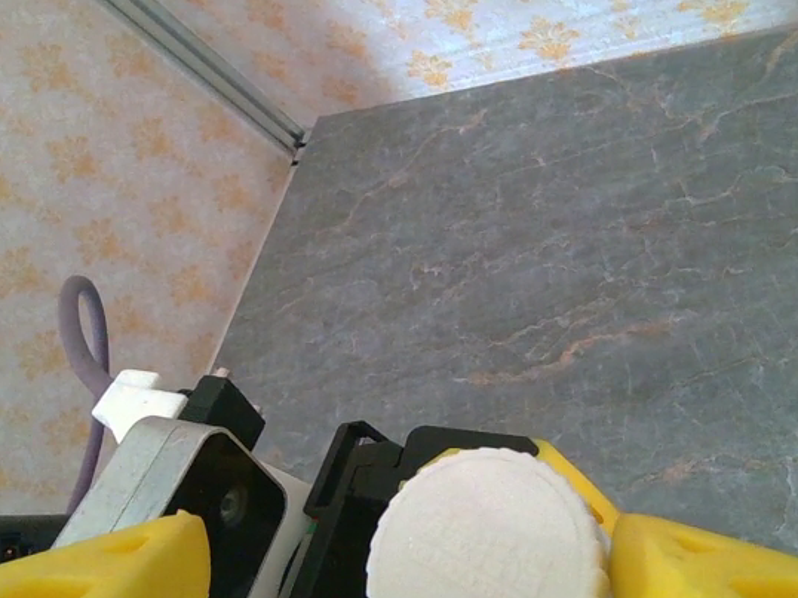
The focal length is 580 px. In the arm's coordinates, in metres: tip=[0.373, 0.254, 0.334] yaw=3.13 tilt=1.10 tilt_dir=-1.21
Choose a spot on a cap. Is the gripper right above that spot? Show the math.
Cap: at (490, 567)
Going straight down, the gripper lands at: (413, 543)
Gap right in the picture ≈ 0.011 m
Gap up in the picture ≈ -0.004 m
Picture right, in the arm's axes = (cos(yaw), sin(yaw)) = (cos(3.13), sin(3.13)) = (-1.000, 0.012)
Picture up, in the arm's axes = (-sin(yaw), cos(yaw)) = (-0.012, -1.000)
Move = gap right · picture right + gap up · picture up = 0.011 · (-1.000, 0.012) + (-0.004) · (-0.012, -1.000) = (-0.011, 0.004) m
Goal = tip + move = (0.373, 0.254) + (-0.011, 0.004) = (0.362, 0.258) m
Length of the move = √((-0.011)² + 0.004²) = 0.012 m
Lined up (within 0.02 m)? 0.012 < 0.02, so yes
